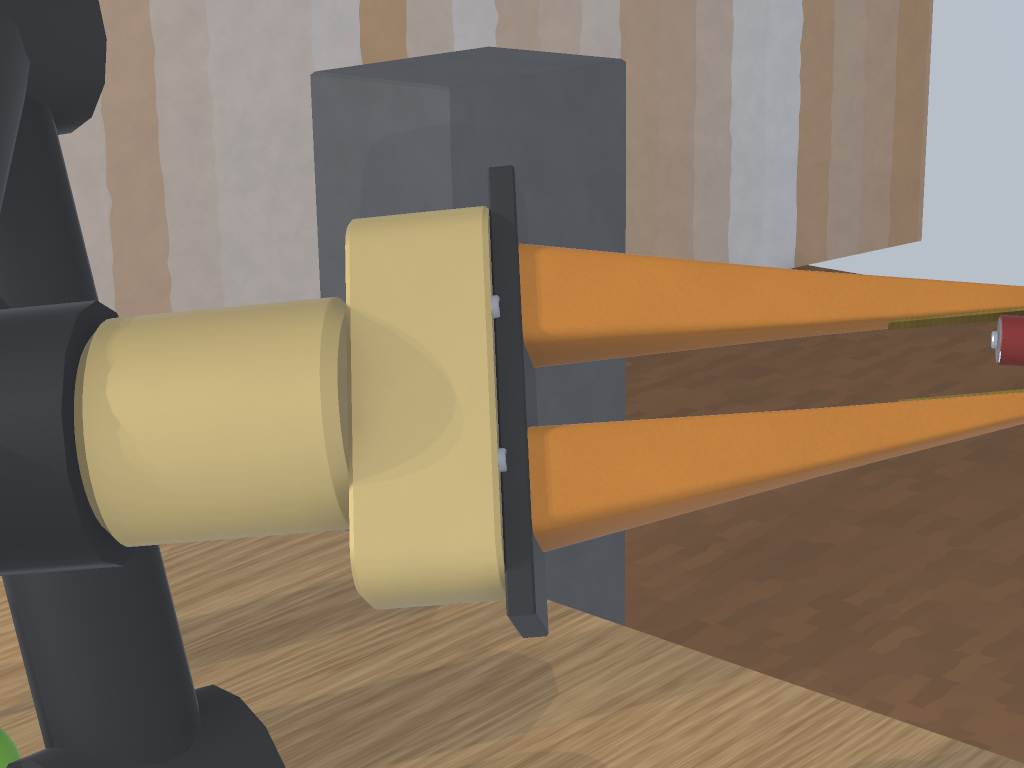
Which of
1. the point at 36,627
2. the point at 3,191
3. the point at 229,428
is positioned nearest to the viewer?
the point at 229,428

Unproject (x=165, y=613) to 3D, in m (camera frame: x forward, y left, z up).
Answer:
(0.696, 0.129, -0.085)

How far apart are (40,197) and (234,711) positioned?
0.678 ft

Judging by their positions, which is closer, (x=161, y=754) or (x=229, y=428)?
(x=229, y=428)

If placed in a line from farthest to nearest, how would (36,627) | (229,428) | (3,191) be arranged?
(36,627)
(3,191)
(229,428)

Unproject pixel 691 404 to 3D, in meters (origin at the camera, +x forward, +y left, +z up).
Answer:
(4.315, -0.414, -0.047)

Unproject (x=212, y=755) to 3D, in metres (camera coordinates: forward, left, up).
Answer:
(0.695, 0.111, -0.138)

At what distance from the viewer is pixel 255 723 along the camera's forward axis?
28.09 inches

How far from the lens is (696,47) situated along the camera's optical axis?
16.935 ft

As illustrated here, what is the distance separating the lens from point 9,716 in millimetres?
1034

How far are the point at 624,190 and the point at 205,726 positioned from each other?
66.63 inches

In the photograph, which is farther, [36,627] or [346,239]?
[36,627]

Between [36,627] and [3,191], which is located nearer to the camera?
[3,191]

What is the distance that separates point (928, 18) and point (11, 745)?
5.20 m

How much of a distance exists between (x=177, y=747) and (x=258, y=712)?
0.35m

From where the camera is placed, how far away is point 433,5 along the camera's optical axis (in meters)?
4.61

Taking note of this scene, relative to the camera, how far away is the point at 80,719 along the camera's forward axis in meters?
0.68

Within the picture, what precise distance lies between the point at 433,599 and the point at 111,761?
1.079ft

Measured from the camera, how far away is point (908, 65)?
5.70m

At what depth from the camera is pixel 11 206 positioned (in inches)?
26.19

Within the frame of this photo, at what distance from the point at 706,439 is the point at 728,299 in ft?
0.10

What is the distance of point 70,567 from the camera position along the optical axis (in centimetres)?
40.8

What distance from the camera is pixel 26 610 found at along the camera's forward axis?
2.232 feet
